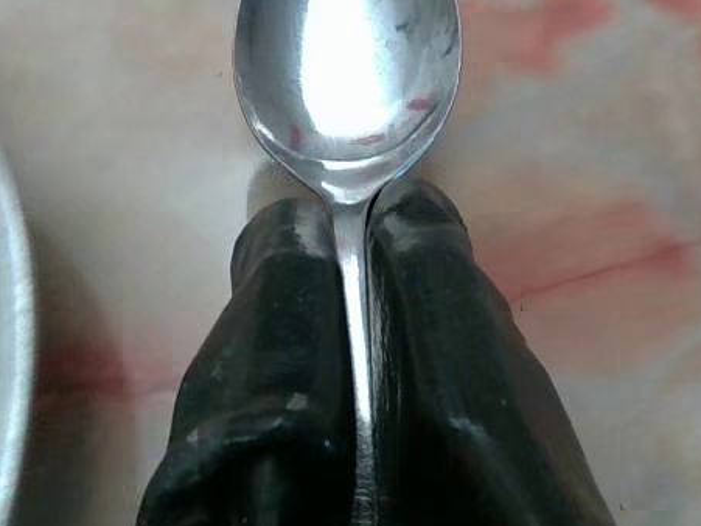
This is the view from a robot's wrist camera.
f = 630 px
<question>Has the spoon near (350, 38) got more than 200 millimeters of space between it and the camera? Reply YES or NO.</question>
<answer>NO</answer>
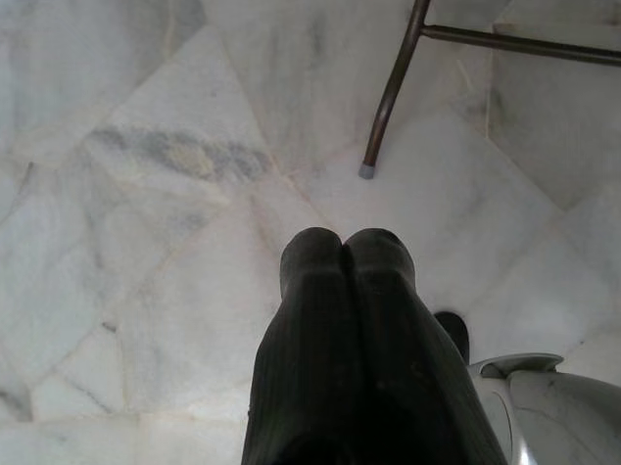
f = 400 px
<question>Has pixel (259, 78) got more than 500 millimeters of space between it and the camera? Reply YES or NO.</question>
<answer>YES</answer>
